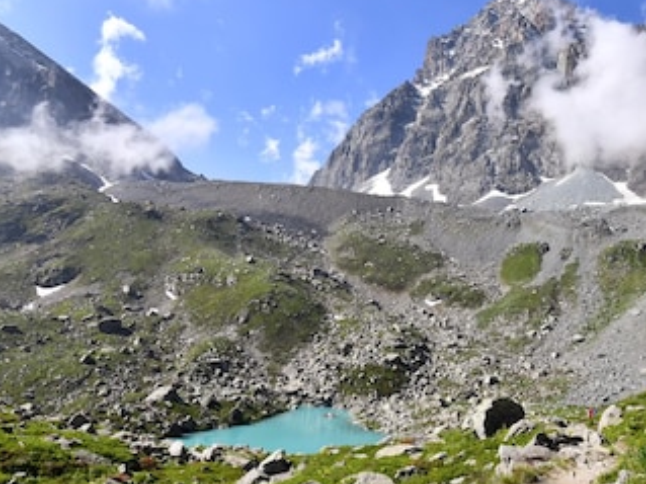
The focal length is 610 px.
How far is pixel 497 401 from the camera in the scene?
46626 millimetres

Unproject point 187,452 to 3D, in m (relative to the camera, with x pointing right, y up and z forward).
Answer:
(-16.30, -26.21, 81.54)

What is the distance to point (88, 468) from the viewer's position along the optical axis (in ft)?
217

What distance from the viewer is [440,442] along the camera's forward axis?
4473 centimetres

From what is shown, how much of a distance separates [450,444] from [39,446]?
153 feet

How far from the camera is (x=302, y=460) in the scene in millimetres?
57083

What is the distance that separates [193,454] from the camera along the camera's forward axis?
82122 millimetres

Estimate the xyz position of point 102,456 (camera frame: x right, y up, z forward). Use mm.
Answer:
(-23277, -23081, 71746)

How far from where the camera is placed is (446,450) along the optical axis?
39404 millimetres

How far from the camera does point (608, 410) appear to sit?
36846 millimetres

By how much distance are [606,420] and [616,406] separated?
3.50 metres

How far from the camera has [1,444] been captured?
66.8 meters

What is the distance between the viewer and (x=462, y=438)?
44.2 metres

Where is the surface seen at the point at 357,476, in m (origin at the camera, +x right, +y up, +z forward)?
(2.11, -12.59, 33.91)

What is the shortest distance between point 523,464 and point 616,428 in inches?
324
